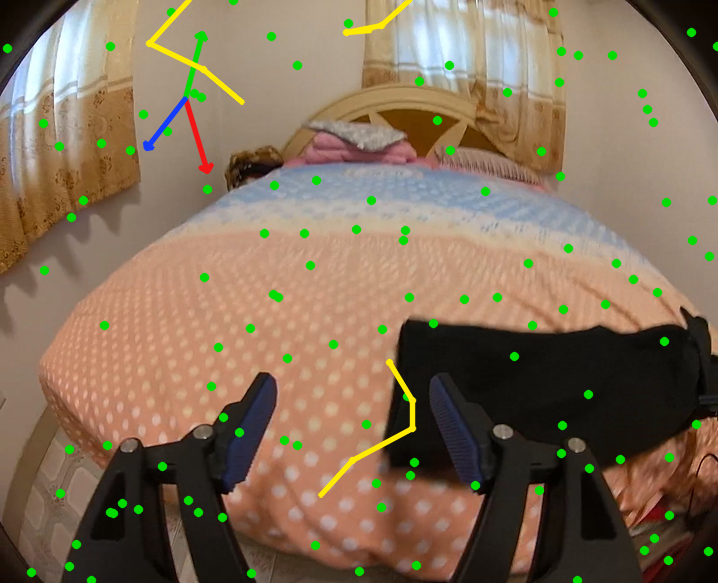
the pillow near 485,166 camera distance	132.8 centimetres
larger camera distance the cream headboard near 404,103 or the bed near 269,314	the cream headboard
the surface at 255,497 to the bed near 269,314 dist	18.8 centimetres
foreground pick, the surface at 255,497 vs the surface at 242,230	the surface at 255,497
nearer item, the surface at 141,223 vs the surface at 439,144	the surface at 141,223
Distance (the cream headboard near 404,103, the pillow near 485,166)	66.4 centimetres
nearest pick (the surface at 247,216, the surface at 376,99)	the surface at 247,216
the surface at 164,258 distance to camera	41.1 centimetres
